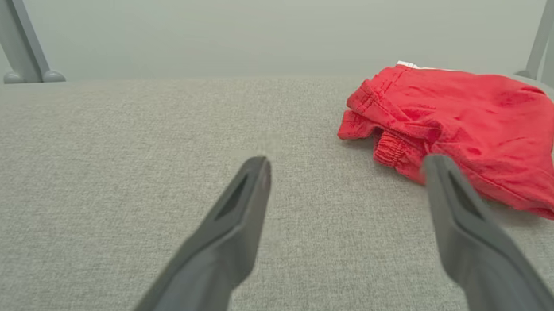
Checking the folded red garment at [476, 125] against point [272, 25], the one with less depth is the folded red garment at [476, 125].
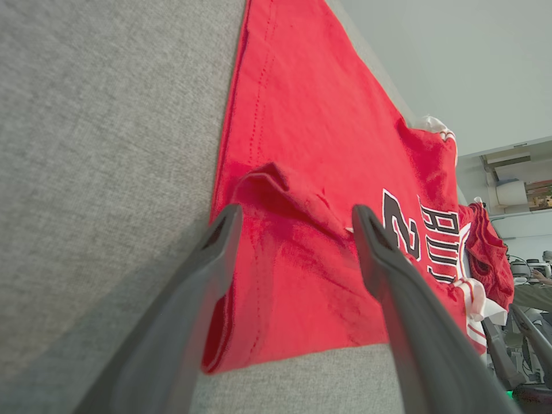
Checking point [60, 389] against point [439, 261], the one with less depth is point [60, 389].
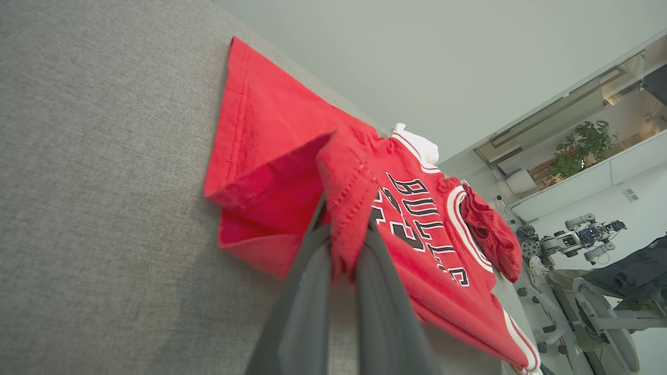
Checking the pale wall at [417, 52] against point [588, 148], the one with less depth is the pale wall at [417, 52].
